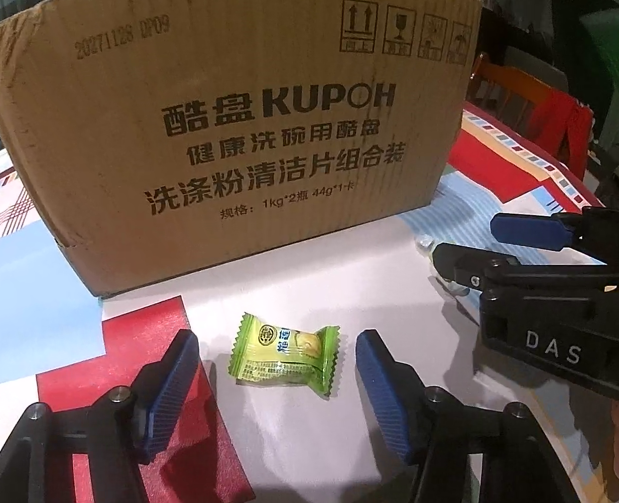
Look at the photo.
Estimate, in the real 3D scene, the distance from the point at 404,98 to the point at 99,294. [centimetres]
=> 18.9
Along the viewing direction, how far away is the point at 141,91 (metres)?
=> 0.083
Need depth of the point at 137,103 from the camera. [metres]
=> 0.085
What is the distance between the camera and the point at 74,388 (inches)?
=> 4.1
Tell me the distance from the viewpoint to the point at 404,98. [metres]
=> 0.132
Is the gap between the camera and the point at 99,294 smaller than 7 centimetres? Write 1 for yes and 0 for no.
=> 0
